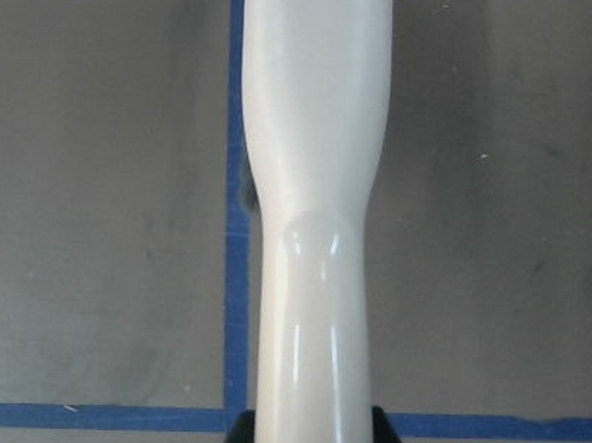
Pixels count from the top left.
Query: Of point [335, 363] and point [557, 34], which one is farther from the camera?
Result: Point [557, 34] is deeper.
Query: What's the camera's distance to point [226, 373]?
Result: Depth: 273 mm.
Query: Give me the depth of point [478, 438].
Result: Close to 279 mm.
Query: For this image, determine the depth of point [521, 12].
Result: 277 mm from the camera.
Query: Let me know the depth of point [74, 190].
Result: It's 269 mm away.
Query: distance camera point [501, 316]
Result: Point [501, 316] sits about 279 mm away.
